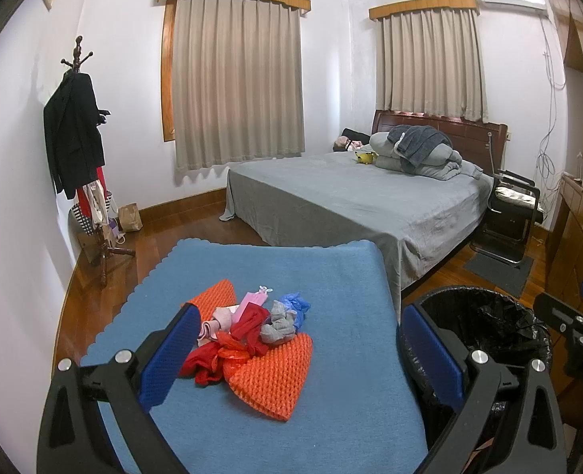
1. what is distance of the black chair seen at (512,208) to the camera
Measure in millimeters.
Around 1187 mm.
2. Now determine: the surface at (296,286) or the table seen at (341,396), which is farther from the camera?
The surface at (296,286), I'd say.
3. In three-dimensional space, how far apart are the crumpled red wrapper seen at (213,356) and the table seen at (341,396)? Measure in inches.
7.6 in or so.
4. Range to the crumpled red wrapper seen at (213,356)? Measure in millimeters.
Its depth is about 313 mm.
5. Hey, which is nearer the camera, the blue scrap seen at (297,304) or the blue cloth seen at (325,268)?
The blue scrap sits closer.
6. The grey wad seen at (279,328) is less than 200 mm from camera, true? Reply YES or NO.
NO.
